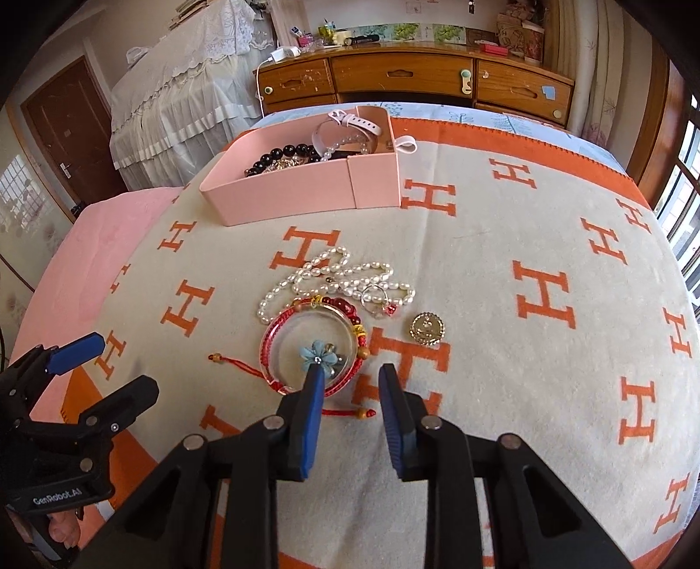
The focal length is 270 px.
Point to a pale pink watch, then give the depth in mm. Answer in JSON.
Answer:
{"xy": [350, 121], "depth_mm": 201}

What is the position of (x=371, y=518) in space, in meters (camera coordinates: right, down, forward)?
(0.010, 0.105, 0.098)

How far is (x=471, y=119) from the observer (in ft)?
0.97

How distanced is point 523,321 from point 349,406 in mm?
113

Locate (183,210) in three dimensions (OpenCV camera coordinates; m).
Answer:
(-0.210, -0.114, 0.274)

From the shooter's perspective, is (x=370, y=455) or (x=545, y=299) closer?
(x=370, y=455)

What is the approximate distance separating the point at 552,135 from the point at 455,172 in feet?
0.82

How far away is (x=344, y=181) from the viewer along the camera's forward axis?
0.19m

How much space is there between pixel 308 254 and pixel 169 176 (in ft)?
5.38

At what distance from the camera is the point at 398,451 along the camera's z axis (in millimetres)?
73

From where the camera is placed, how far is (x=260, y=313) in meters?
0.17

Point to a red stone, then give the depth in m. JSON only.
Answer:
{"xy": [379, 302], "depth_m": 0.159}

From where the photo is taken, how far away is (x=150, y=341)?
0.582 feet

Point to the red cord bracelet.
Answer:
(277, 325)

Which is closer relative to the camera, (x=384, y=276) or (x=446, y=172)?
(x=384, y=276)

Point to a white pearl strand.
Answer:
(333, 276)

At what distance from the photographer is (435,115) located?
0.31 m

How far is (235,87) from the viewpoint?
798 mm

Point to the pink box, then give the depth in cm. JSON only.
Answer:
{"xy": [280, 193], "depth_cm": 19.8}

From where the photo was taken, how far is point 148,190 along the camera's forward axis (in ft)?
2.26

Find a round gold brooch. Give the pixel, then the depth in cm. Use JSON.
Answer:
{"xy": [428, 328], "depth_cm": 14.2}

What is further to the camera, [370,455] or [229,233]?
[229,233]

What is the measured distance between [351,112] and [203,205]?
0.20 meters
